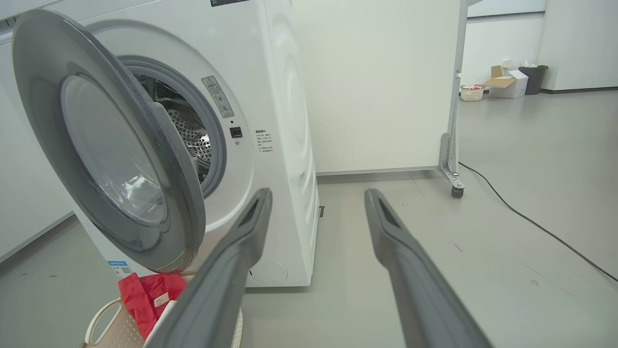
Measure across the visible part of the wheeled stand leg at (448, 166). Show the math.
Actual size ≈ 27.7 cm
Edges: (441, 141), (457, 197)
Size in the image = √((457 − 441)² + (197 − 141)²) = 58 px
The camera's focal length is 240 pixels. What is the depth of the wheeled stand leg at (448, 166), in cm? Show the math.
Depth = focal length × actual size / size in the image = 240 × 27.7 / 58 = 114.6 cm
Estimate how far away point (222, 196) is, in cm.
58.4
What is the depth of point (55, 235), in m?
1.32
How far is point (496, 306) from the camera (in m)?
0.57
